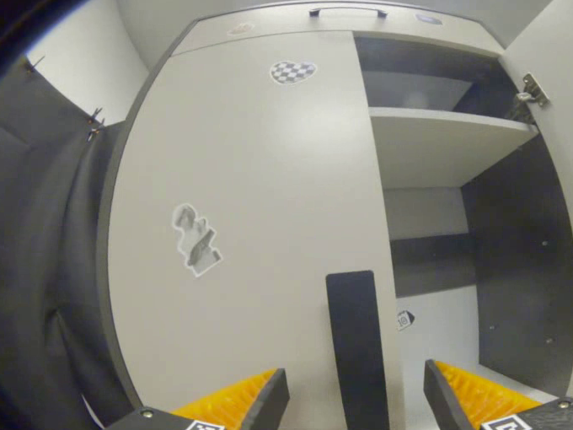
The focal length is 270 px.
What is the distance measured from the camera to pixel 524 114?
0.243 metres

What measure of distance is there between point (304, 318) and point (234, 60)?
32.1cm

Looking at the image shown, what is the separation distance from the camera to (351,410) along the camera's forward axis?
0.129 metres

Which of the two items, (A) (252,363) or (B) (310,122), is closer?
(A) (252,363)

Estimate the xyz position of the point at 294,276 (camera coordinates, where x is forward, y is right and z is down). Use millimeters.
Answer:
(184, 5, 48)

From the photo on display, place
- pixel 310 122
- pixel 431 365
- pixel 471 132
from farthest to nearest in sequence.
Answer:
1. pixel 471 132
2. pixel 310 122
3. pixel 431 365

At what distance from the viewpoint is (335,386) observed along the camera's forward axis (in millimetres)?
154

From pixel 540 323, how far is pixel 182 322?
454 mm

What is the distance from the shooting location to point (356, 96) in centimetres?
22.7

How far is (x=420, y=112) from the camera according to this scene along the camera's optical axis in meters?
0.261

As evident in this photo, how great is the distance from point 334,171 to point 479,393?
0.191m

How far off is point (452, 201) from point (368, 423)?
1.640ft

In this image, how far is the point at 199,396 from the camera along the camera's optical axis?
0.558 ft

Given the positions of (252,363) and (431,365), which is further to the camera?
(252,363)

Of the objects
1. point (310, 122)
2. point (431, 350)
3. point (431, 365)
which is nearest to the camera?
point (431, 365)

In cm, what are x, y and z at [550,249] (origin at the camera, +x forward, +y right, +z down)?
(22.4, 34.2, 4.4)

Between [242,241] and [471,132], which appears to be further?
[471,132]

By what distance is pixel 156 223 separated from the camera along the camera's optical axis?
220mm

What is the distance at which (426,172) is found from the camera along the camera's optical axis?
413mm

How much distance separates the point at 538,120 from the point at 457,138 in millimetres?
126

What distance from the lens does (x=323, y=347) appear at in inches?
6.50

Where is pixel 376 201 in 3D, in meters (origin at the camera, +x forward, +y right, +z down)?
(0.191, 0.066, -0.012)

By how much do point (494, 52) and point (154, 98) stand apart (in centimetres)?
48.6
